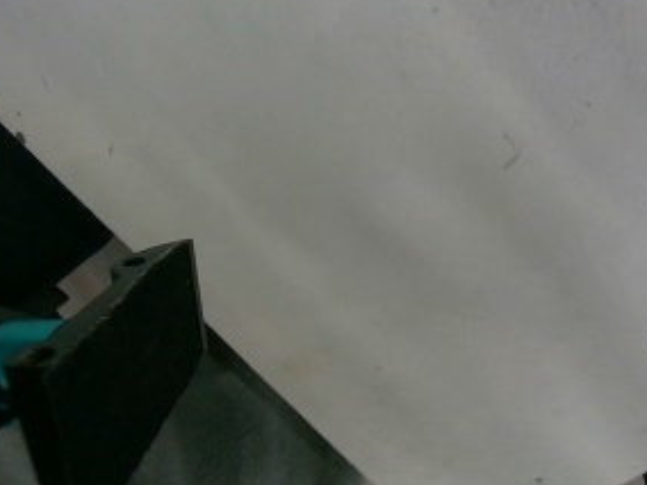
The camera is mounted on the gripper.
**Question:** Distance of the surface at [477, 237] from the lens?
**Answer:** approximately 5.2 inches

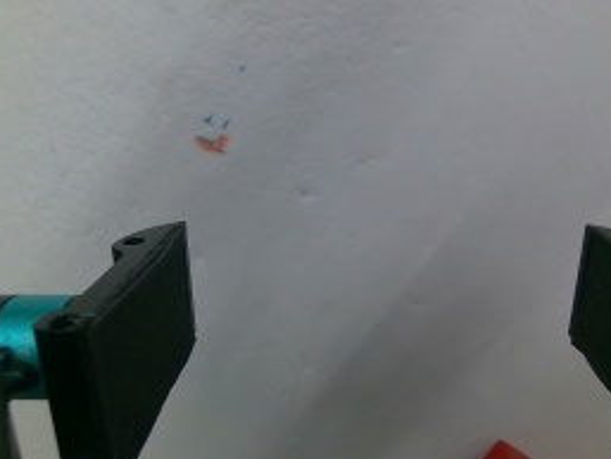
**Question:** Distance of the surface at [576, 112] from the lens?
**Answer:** approximately 5.1 inches

